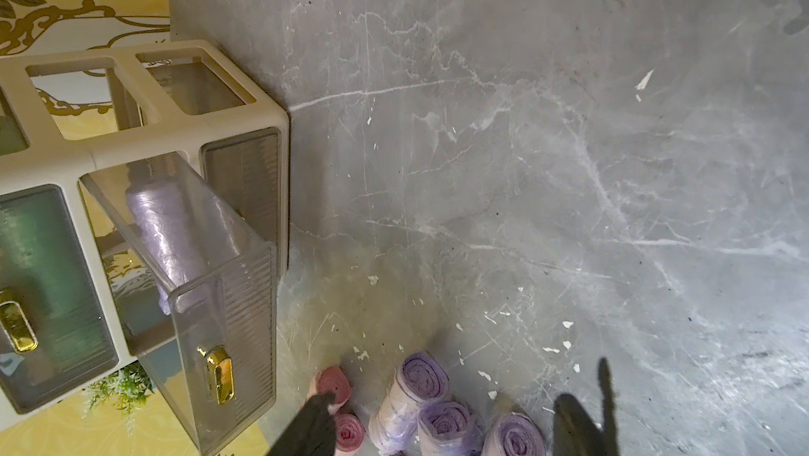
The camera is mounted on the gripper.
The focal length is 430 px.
> To group a napkin with the gold handle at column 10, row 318, which side of the photo, right or left, should it be placed on?
Left.
> Ignoring the half of the frame that the gold handle is in, which half remains to look at, left or right?
Right.
